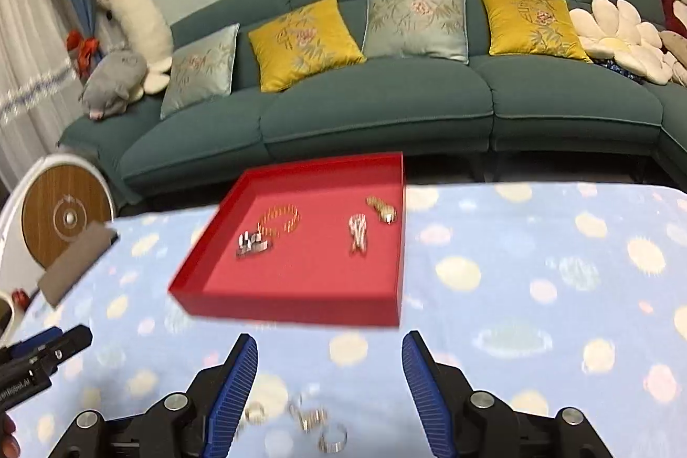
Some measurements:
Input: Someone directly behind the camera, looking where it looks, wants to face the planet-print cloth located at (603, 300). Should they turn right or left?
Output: right
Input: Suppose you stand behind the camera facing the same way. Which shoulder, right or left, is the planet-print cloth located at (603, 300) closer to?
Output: right
